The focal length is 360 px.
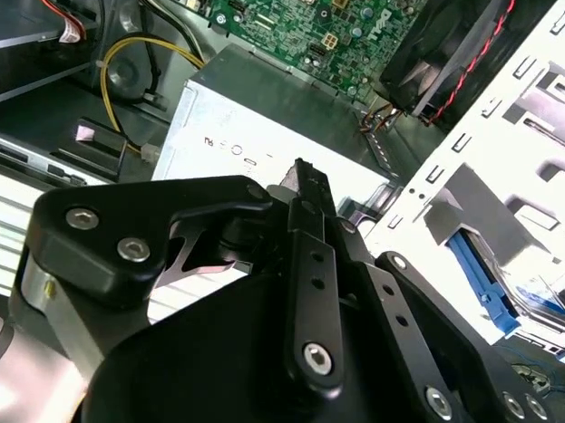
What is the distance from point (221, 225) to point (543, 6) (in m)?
0.174

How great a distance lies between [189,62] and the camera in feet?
1.076

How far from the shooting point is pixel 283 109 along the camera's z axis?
9.19 inches

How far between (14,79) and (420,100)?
0.258m

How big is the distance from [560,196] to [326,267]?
1.389 ft

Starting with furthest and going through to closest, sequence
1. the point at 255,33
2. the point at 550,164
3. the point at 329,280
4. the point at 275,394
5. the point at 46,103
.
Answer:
the point at 550,164
the point at 255,33
the point at 46,103
the point at 329,280
the point at 275,394

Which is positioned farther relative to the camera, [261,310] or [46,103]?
[46,103]

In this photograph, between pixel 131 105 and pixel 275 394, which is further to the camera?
pixel 131 105

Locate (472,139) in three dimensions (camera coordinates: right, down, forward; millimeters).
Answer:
(101, -38, 191)

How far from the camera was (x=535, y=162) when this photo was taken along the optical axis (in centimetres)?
37.4

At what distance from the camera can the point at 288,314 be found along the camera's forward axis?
0.228ft

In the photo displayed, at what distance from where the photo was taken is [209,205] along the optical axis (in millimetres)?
98

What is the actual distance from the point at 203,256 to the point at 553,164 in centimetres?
41.1

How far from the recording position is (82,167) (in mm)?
219

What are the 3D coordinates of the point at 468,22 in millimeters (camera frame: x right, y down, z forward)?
(98, -100, 187)

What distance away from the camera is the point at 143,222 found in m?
0.081

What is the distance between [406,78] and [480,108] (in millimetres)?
65

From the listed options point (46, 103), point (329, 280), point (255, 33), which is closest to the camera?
point (329, 280)

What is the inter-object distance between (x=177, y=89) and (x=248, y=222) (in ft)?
0.923

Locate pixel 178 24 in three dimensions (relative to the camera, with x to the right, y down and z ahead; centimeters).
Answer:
(-8.9, -16.1, 30.2)

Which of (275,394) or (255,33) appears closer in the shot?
(275,394)

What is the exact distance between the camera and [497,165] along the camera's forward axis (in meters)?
0.377

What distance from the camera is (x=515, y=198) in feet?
1.304
